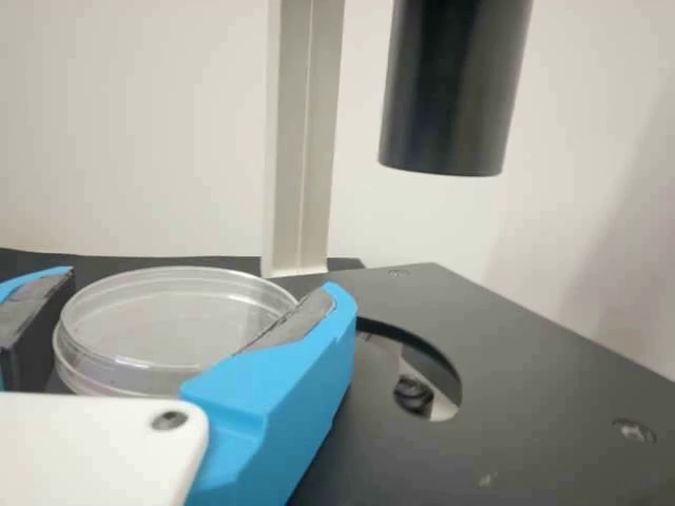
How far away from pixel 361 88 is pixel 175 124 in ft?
1.02

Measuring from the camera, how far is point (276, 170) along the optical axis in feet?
0.94

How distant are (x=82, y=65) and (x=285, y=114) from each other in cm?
56.1

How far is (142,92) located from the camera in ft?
2.31

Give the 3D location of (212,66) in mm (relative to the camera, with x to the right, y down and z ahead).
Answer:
(-190, -280, 701)

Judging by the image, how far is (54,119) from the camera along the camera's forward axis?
2.301 feet

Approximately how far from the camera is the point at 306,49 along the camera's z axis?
0.860ft

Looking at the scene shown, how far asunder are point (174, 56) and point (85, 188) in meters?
0.26

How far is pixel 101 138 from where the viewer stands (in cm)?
72.1

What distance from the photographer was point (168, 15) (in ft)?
2.19

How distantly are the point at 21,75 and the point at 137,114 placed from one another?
16.0cm

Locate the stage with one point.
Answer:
(505, 401)

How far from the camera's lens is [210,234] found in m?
0.68

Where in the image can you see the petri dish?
(165, 320)

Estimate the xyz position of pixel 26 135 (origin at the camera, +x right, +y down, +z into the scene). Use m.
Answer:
(-0.472, -0.177, 0.705)

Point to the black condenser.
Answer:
[455,84]

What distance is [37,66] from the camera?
2.196 ft
